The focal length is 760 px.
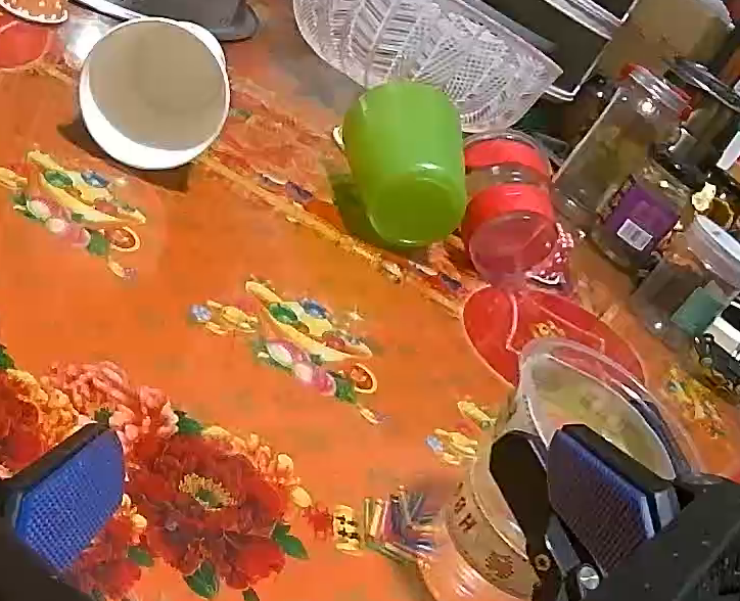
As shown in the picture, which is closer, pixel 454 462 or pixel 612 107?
pixel 454 462

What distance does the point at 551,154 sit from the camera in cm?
75.1

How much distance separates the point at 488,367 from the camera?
1.252ft

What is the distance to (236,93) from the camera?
48.4 centimetres

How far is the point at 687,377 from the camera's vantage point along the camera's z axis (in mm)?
523

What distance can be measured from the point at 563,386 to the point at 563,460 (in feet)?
0.326

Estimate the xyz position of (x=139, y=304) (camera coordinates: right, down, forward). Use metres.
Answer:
(-0.087, 0.002, 0.278)

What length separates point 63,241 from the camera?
28.0 centimetres

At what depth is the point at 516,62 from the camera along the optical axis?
543 mm

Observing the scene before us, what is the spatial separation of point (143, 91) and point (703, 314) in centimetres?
42.0

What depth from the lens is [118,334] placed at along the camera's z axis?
0.856 feet

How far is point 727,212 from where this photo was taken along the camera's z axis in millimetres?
695

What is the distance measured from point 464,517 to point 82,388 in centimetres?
12.8

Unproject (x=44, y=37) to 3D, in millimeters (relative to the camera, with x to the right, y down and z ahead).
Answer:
(-192, -155, 403)

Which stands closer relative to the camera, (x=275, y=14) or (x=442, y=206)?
(x=442, y=206)

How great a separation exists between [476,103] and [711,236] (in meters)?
0.207

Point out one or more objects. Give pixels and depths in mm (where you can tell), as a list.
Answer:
- white cup [151,93]: 327 mm
- green cup [406,163]: 394 mm
- red-banded clear cup [505,201]
- clear bowl [417,27]

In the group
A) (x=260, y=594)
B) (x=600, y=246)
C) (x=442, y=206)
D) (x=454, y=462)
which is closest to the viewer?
(x=260, y=594)
